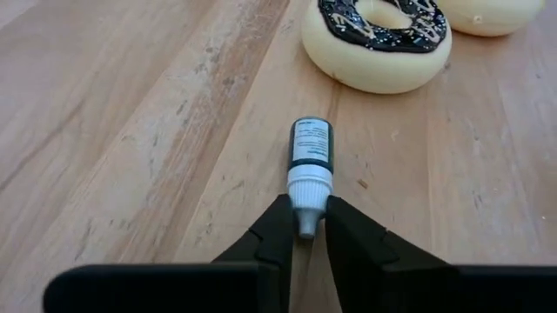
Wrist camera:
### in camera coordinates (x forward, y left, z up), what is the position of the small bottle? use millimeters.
[114, -12, -1]

